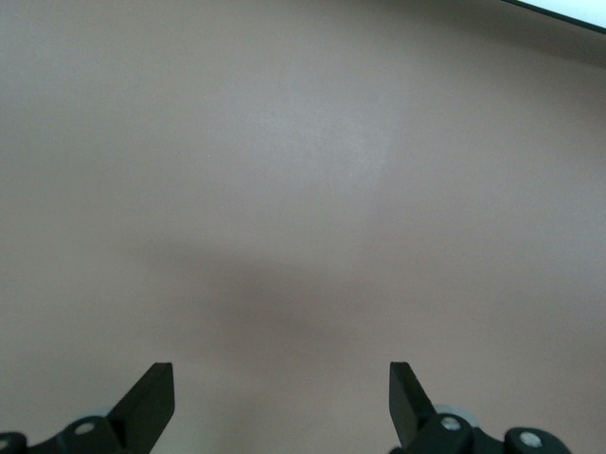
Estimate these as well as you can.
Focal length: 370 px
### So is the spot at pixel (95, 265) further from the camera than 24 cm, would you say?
Yes

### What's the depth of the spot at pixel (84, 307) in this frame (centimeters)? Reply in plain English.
58.1 cm, roughly.

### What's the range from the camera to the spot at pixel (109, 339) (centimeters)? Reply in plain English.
Roughly 59.0 cm.

